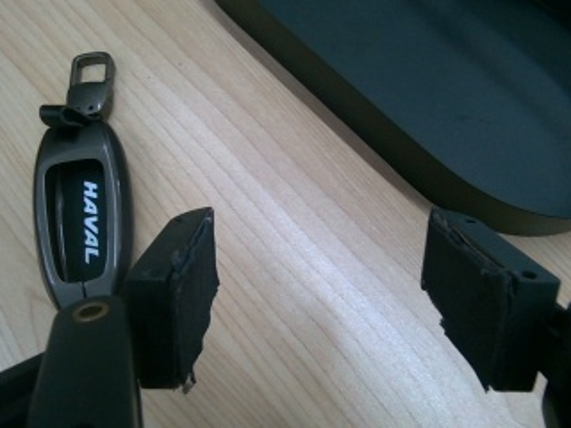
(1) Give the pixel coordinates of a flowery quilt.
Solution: Flowery quilt not found
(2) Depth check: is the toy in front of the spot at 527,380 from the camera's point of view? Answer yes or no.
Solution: Not in frame
